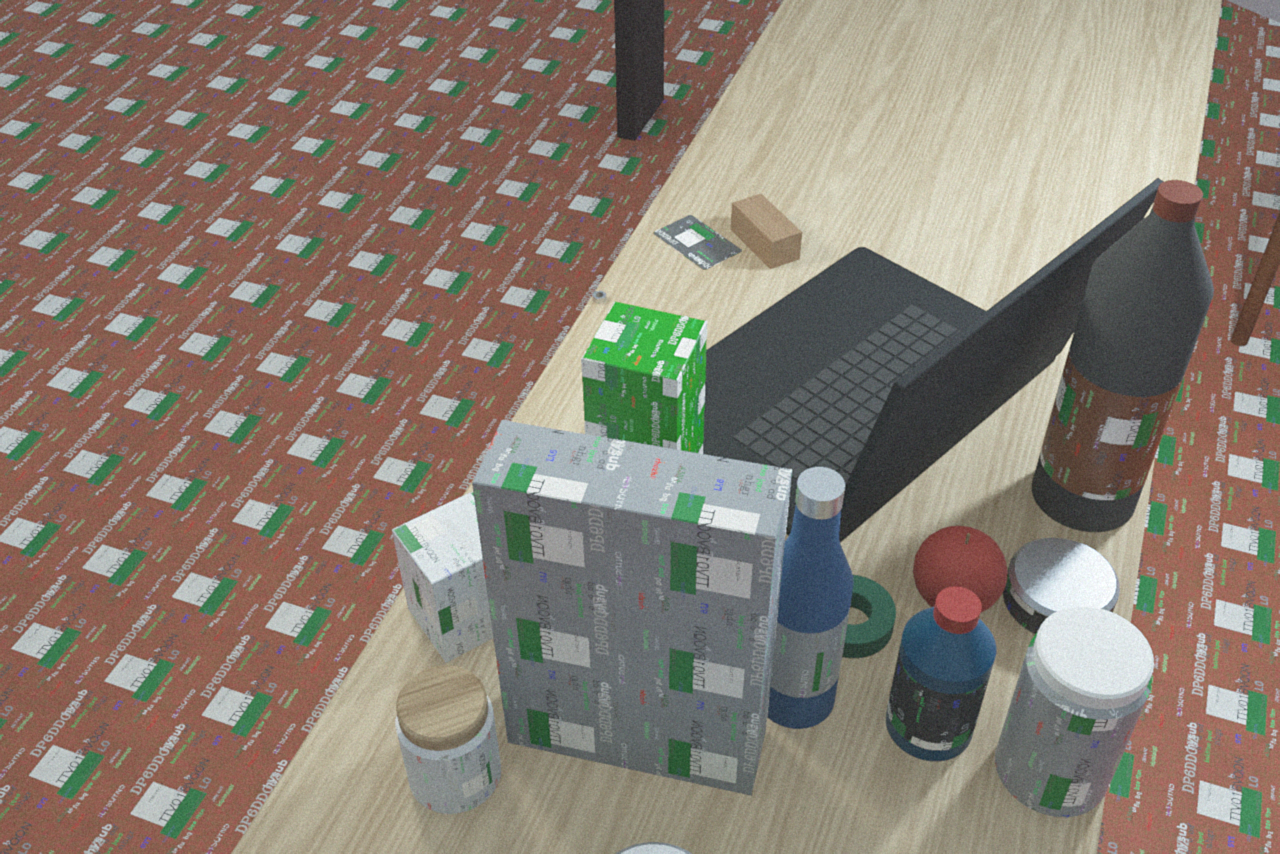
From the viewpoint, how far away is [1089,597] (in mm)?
1036

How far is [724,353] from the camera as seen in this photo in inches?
50.48

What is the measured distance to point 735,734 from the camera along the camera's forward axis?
0.906 meters

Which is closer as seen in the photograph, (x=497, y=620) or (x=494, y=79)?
(x=497, y=620)

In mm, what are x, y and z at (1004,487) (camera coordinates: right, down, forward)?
(317, 53, 1169)

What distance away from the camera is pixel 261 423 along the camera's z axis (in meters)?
2.142

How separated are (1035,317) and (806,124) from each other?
0.587 meters

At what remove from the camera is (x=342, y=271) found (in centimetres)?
242.8

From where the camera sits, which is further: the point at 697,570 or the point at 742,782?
the point at 742,782

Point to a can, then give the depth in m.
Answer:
(1057, 581), 1.048 m

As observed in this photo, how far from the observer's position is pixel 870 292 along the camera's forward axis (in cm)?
134.8

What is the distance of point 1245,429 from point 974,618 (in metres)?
1.430

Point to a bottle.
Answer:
(940, 677)

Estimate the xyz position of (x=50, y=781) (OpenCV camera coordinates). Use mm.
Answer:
(-736, 443, 1679)

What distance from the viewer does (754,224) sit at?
4.570 ft

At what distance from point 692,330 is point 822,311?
355 millimetres

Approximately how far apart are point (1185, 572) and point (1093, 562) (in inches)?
37.23

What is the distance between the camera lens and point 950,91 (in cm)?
165.1

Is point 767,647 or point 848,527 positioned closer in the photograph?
point 767,647
